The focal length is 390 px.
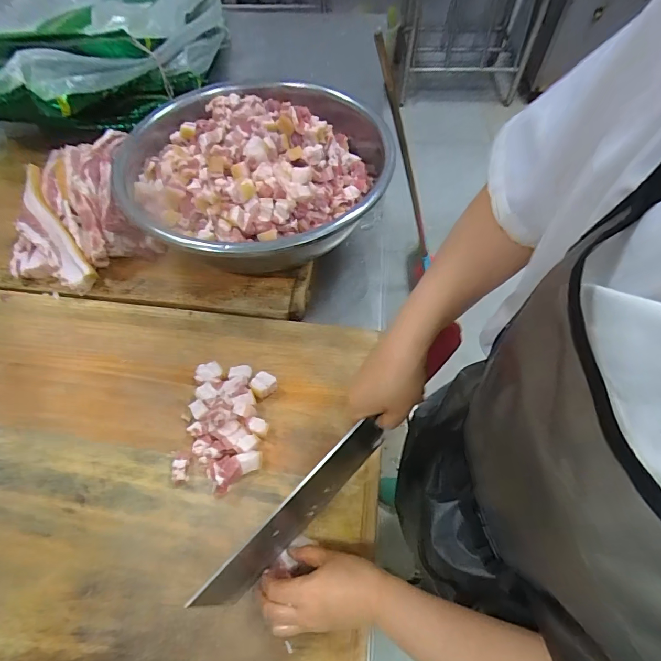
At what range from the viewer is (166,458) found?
471 millimetres

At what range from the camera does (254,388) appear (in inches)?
19.93

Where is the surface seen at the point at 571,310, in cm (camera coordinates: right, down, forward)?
(11.1, -0.9, 18.3)

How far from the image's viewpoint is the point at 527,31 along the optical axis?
7.349ft

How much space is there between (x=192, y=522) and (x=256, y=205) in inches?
15.60

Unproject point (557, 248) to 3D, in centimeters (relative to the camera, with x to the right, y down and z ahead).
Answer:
(16.0, -5.8, 28.2)

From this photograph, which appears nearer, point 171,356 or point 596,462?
point 596,462

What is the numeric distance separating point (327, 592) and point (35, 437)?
0.411 meters

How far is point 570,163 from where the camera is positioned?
25.9 centimetres

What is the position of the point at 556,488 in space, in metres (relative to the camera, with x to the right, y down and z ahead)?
(0.109, 0.076, 0.188)

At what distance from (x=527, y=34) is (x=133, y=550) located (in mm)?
2914

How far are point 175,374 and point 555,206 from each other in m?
0.472

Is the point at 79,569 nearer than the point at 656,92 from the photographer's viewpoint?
No

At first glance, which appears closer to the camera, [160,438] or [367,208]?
[160,438]

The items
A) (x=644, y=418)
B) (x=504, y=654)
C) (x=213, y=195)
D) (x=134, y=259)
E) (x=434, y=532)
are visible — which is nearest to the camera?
(x=644, y=418)

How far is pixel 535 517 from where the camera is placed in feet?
0.700

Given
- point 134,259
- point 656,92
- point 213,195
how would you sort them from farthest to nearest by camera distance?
point 134,259 → point 213,195 → point 656,92

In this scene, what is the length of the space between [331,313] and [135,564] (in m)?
0.408

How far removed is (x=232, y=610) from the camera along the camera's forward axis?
0.392 m

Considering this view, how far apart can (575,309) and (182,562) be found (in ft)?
1.461

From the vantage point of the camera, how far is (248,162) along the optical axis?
532 mm

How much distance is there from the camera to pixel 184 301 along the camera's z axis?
59.6 centimetres

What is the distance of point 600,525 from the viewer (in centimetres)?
15.7
